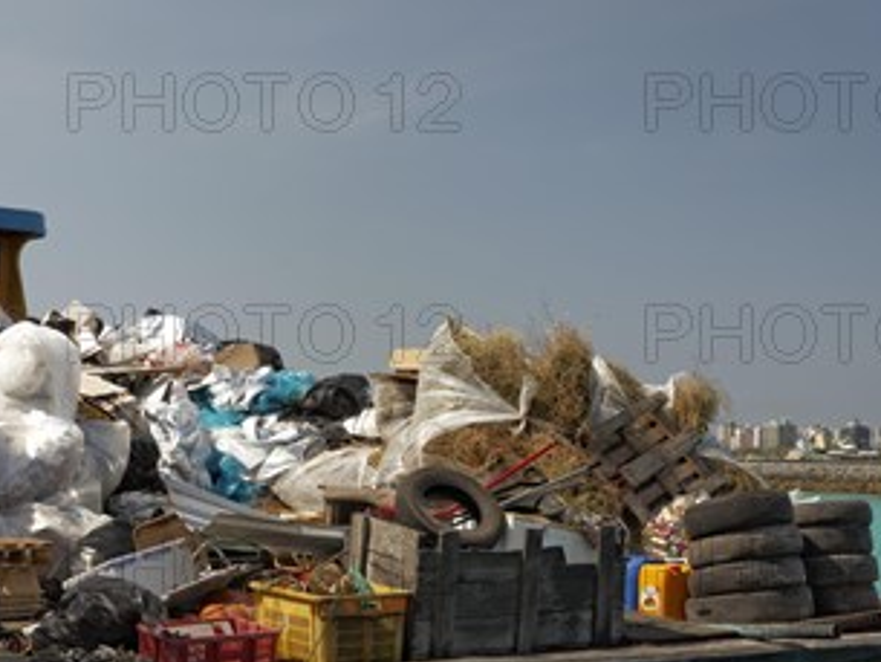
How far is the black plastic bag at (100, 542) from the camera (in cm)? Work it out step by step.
Edge pixels: (75, 570), (131, 525)
Physical size ≈ 34.7 cm
Size in the image = √((131 − 75)² + (570 − 525)²) = 72 px
Focal length ≈ 1290 px
Distance = focal length × physical size / size in the image = 1290 × 34.7 / 72 = 621.7 cm
